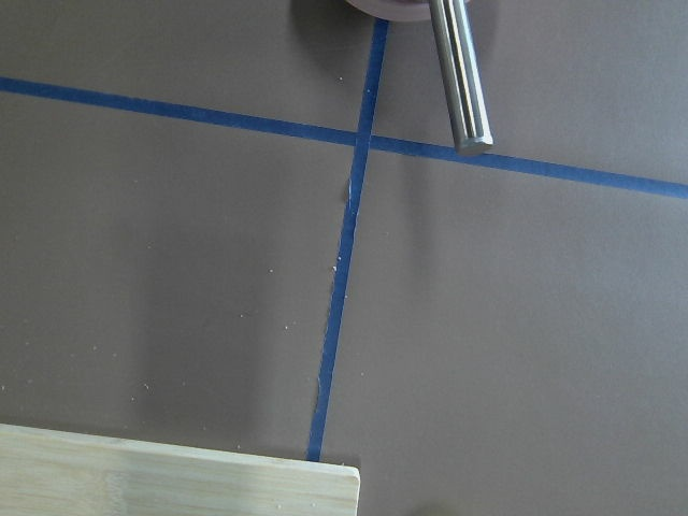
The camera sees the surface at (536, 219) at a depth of 366 millimetres.
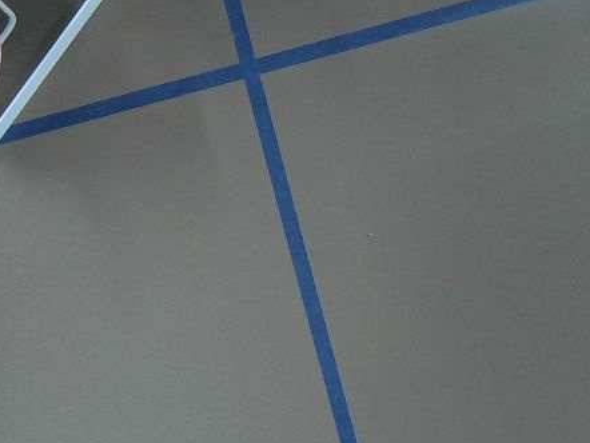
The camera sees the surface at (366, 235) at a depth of 377 millimetres.
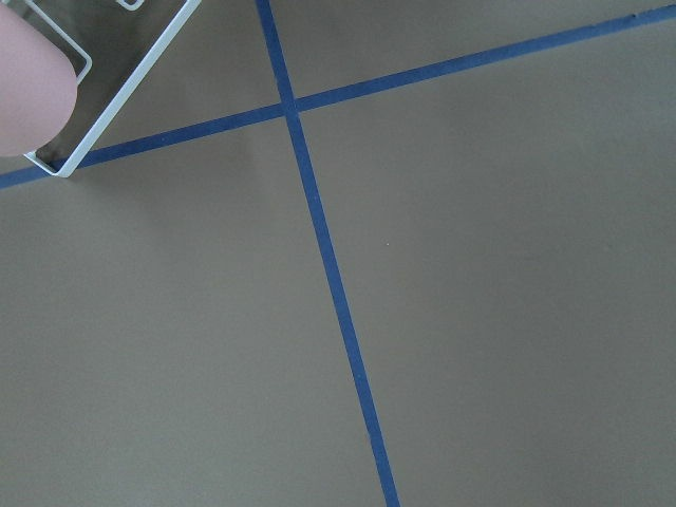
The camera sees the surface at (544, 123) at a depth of 364 millimetres.
